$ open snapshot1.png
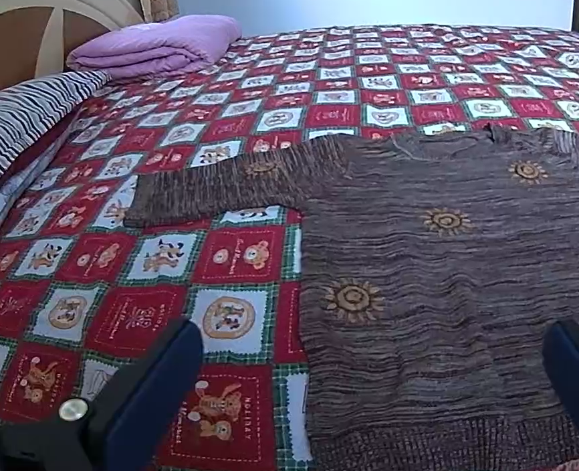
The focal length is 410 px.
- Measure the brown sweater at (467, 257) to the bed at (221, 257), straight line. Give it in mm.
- around 262 mm
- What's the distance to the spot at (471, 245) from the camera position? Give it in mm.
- around 397 mm
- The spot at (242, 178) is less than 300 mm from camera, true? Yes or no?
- no
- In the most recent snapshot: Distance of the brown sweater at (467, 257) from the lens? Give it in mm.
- around 384 mm
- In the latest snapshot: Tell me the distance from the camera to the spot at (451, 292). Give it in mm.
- around 352 mm
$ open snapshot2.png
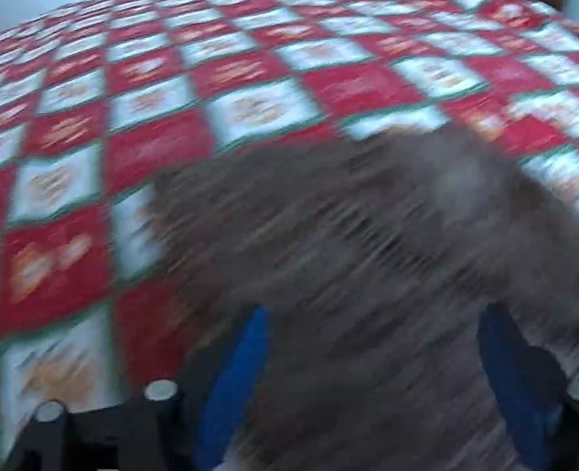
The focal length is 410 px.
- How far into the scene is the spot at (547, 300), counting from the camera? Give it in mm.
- around 184 mm
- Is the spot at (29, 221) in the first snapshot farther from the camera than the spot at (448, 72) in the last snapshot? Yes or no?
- yes
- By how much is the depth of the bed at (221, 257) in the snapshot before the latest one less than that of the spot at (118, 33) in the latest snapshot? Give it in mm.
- 146 mm
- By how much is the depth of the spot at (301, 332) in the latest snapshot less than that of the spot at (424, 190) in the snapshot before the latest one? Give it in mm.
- 297 mm
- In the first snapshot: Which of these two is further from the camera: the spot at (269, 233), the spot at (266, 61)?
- the spot at (266, 61)
